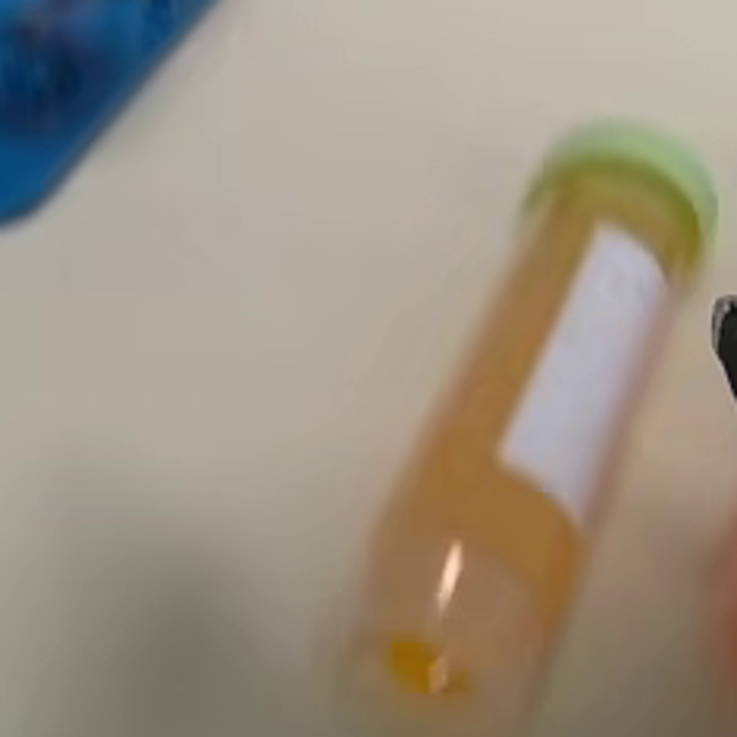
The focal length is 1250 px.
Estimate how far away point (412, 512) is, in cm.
18.4
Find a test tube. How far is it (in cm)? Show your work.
Location: (487, 522)
Edge pixels: (447, 392), (617, 456)
Apparent size = sqrt((617 - 447)^2 + (456 - 392)^2) = 182 px
Physical size ≈ 2.8 cm
Distance from the camera = focal length * physical size / apparent size = 1250 * 2.8 / 182 = 19.2 cm
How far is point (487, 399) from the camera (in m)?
0.193
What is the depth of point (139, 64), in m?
0.267
